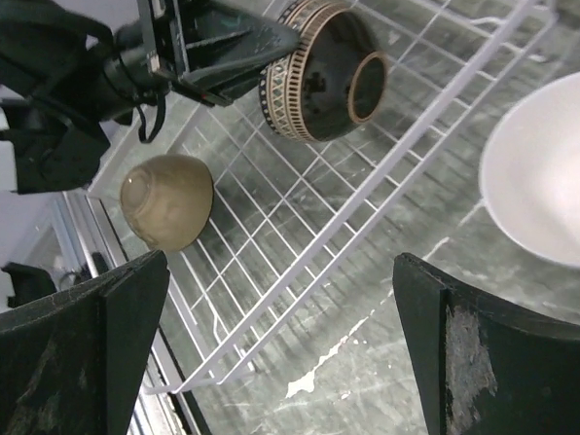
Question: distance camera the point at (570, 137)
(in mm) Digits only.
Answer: 245

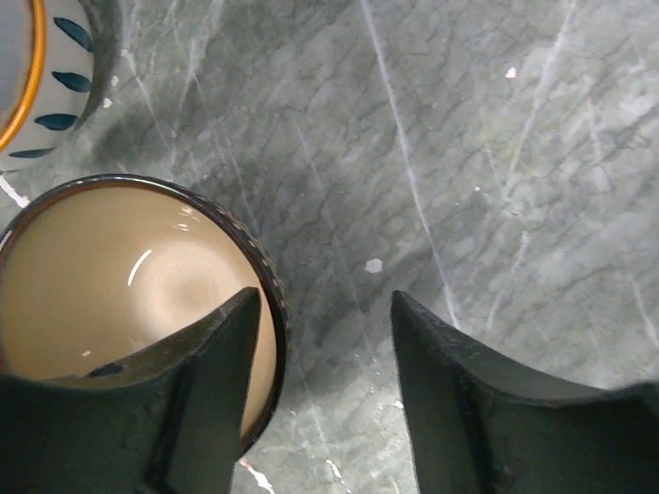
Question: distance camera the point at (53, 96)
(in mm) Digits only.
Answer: 145

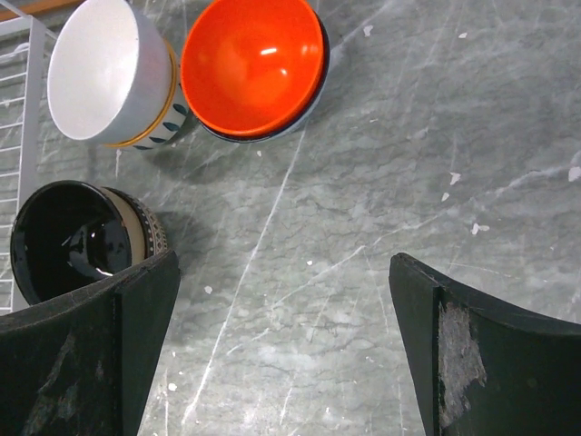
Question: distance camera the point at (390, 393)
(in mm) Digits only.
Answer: 267

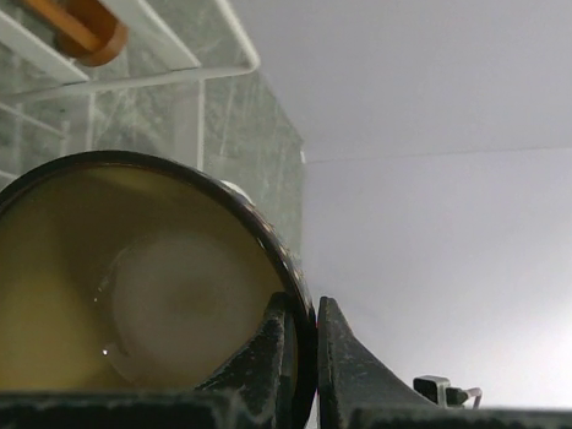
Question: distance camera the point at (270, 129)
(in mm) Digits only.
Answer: 710

